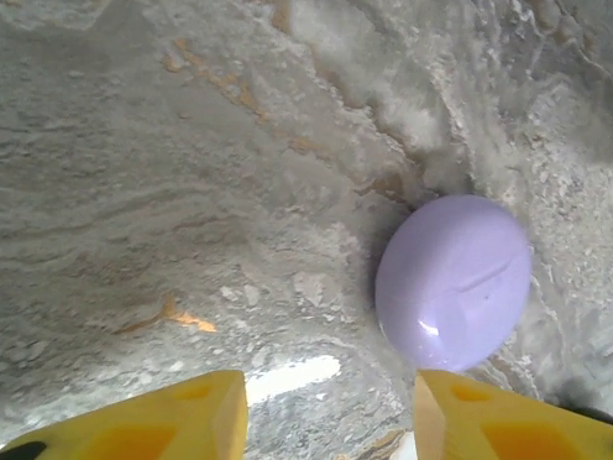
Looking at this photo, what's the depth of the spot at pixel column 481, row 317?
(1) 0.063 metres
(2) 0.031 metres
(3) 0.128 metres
3
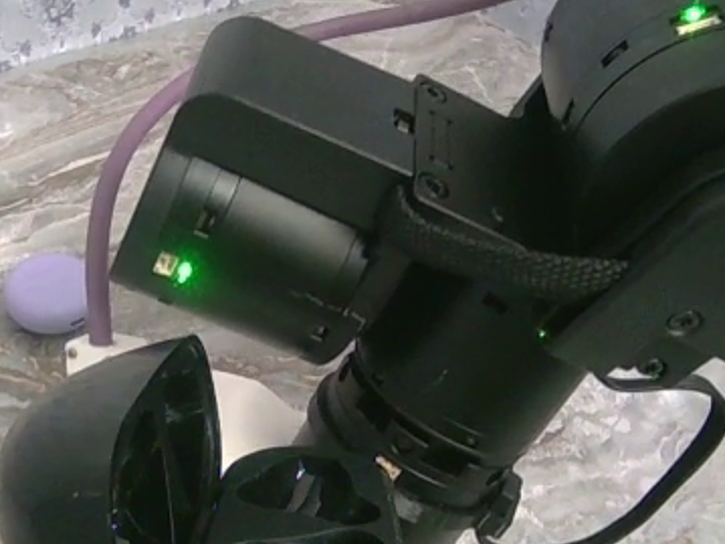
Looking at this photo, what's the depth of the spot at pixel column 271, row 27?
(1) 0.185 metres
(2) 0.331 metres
1
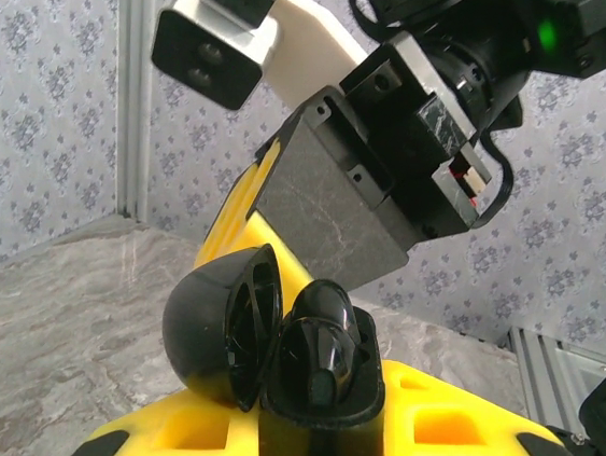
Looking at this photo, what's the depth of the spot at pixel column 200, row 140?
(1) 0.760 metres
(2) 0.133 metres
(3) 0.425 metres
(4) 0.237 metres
1
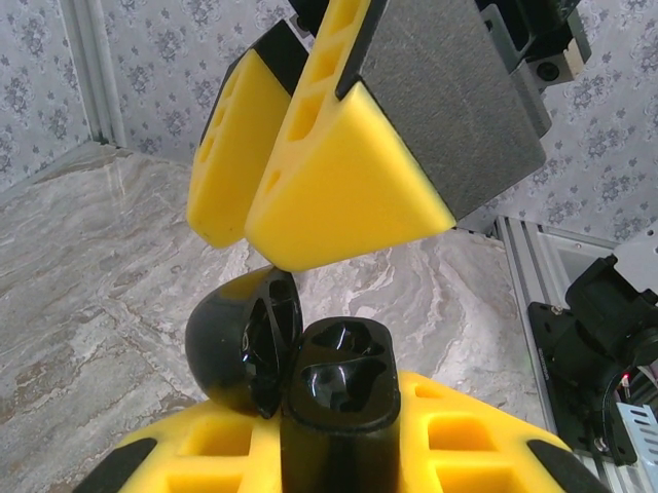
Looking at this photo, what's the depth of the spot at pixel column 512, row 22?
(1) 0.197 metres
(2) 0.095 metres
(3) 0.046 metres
2
